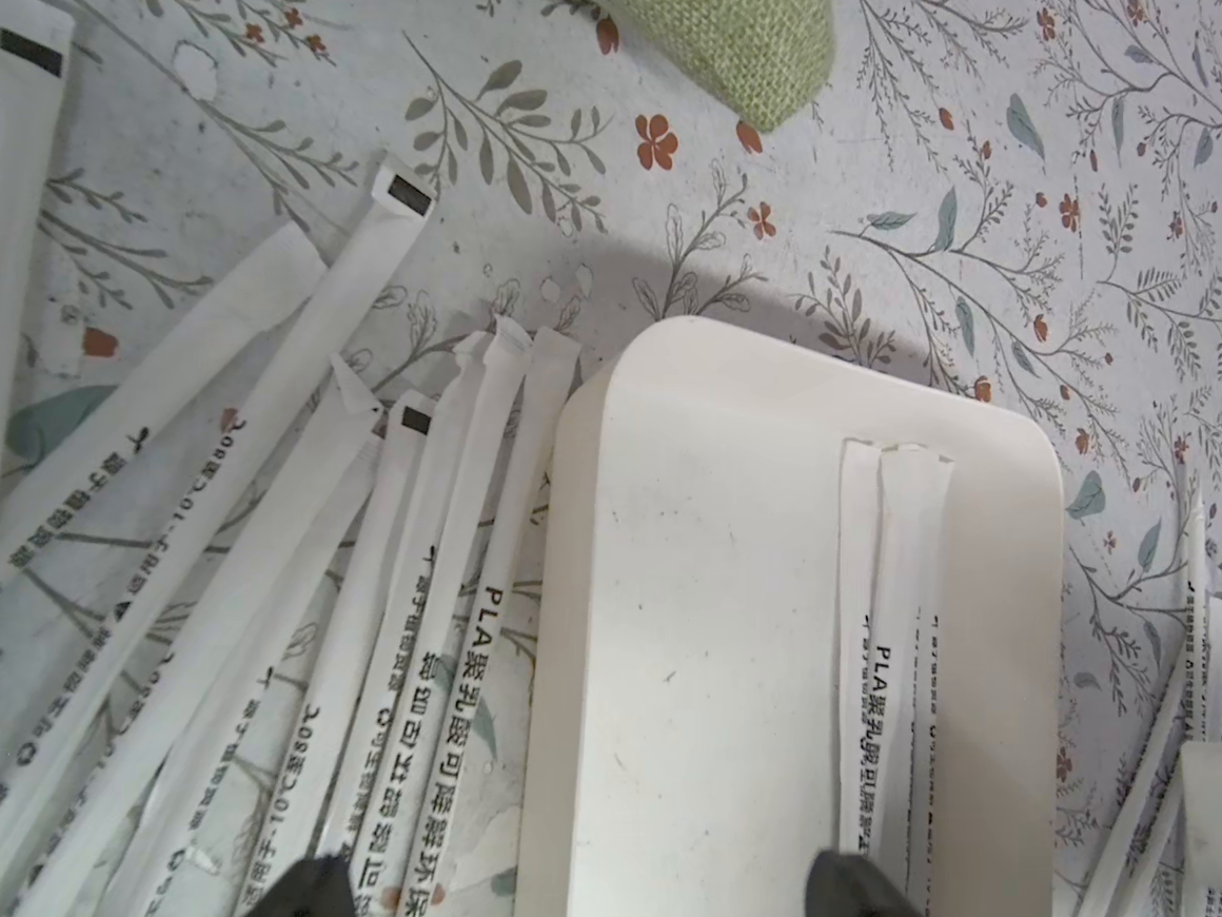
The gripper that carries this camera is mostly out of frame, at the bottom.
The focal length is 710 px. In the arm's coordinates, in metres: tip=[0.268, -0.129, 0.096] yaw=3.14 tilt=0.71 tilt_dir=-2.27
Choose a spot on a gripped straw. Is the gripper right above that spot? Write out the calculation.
Gripped straw: at (26, 32)
Going straight down, the gripper lands at: (426, 733)
Error right in the image ≈ -0.078 m
Error up in the image ≈ 0.133 m
Image right, in the arm's axes = (cos(yaw), sin(yaw)) = (cos(3.14), sin(3.14)) = (-1.000, 0.002)
Image up, in the arm's axes = (-sin(yaw), cos(yaw)) = (-0.002, -1.000)
Move = error right × image right + error up × image up = -0.078 × (-1.000, 0.002) + 0.133 × (-0.002, -1.000) = (0.078, -0.133) m
New position = tip + move = (0.268, -0.129) + (0.078, -0.133) = (0.346, -0.262) m
Length of the move = √(0.078² + (-0.133)²) = 0.154 m
Lined up (within 0.02 m)? 0.154 ≥ 0.02, so no
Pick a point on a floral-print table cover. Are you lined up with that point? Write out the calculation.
Floral-print table cover: at (1065, 216)
Going straight down, the gripper lands at: (426, 733)
Error right in the image ≈ 0.297 m
Error up in the image ≈ 0.180 m
Image right, in the arm's axes = (cos(yaw), sin(yaw)) = (cos(3.14), sin(3.14)) = (-1.000, 0.002)
Image up, in the arm's axes = (-sin(yaw), cos(yaw)) = (-0.002, -1.000)
Move = error right × image right + error up × image up = 0.297 × (-1.000, 0.002) + 0.180 × (-0.002, -1.000) = (-0.297, -0.179) m
New position = tip + move = (0.268, -0.129) + (-0.297, -0.179) = (-0.029, -0.308) m
Length of the move = √((-0.297)² + (-0.179)²) = 0.347 m
Lined up (within 0.02 m)? 0.347 ≥ 0.02, so no
